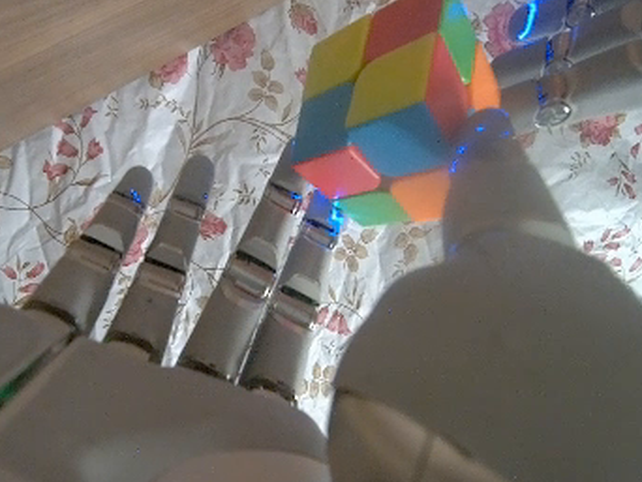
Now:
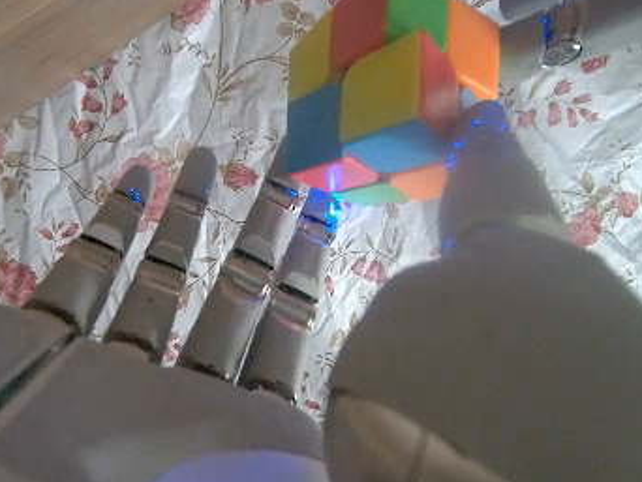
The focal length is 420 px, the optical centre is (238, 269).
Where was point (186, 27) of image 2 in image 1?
[164, 85]
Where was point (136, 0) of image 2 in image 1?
[119, 57]
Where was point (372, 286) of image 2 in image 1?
[334, 335]
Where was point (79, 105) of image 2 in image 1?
[55, 149]
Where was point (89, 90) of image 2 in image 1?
[65, 136]
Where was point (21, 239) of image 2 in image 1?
out of view
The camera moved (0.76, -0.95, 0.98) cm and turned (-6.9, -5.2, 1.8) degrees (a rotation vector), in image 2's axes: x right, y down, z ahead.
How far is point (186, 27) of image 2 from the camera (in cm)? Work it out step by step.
Same point in image 1: (164, 85)
Lens distortion: small, but non-square pixels can throw off triangulation
Depth ≈ 48.2 cm
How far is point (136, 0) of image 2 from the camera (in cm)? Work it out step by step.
Same point in image 1: (119, 57)
Lens distortion: small, but non-square pixels can throw off triangulation
Depth ≈ 39.5 cm
